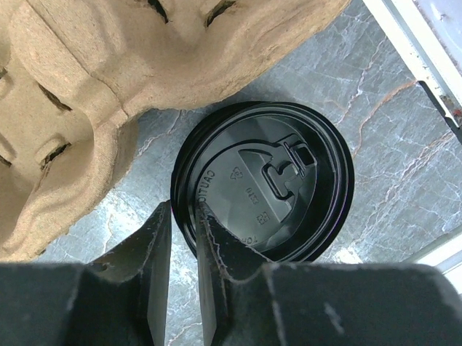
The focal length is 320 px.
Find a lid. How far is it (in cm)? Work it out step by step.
Location: (263, 164)
Endpoints: (173, 172), (353, 187)
Size in pixels = √((353 − 173)² + (187 − 172)²) = 181 px
True size ≈ 9.7 cm
Depth = focal length × true size / size in pixels = 320 × 9.7 / 181 = 17.1 cm
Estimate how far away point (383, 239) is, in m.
0.205
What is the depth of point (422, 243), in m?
0.204
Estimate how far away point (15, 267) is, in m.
0.034
